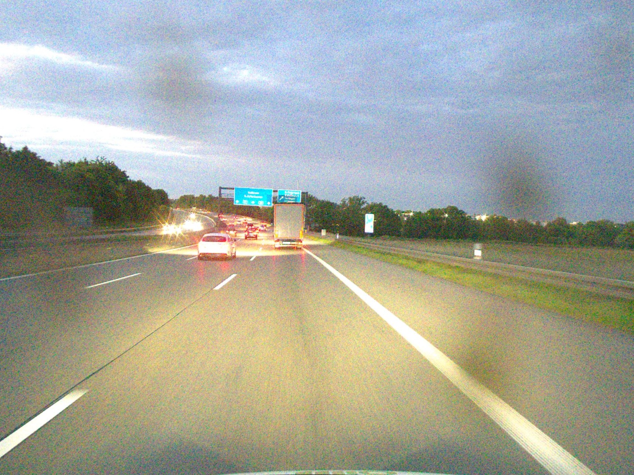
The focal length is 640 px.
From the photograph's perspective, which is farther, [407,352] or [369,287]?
[369,287]

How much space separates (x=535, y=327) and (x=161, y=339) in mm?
6177

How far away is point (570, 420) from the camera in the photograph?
5.34 meters

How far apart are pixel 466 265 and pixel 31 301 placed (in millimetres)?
13971

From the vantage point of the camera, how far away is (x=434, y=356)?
8.13 m

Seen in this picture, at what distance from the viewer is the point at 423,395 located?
616 cm

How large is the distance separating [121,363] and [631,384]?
18.4ft

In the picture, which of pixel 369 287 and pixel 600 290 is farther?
pixel 369 287

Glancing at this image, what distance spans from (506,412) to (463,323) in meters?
5.67

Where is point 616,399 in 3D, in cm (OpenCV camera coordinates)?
(284, 147, 611)

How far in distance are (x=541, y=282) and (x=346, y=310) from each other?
23.7ft

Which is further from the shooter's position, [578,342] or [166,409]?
[578,342]

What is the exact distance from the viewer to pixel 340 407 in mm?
5794

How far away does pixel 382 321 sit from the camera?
11.3 m

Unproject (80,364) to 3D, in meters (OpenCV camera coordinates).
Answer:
(-2.73, 1.40, 7.37)

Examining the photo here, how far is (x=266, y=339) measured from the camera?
9.51 metres

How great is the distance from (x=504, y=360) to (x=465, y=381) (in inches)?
55.8

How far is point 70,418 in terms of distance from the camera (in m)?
5.23

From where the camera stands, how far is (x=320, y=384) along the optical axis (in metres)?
6.57

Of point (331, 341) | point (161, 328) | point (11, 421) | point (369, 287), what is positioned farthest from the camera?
point (369, 287)

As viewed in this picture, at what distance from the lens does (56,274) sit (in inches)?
910

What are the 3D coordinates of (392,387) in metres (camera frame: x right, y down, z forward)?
(0.76, 1.44, 6.45)

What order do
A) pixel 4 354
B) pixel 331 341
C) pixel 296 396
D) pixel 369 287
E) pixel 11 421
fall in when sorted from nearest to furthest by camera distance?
pixel 11 421 → pixel 296 396 → pixel 4 354 → pixel 331 341 → pixel 369 287
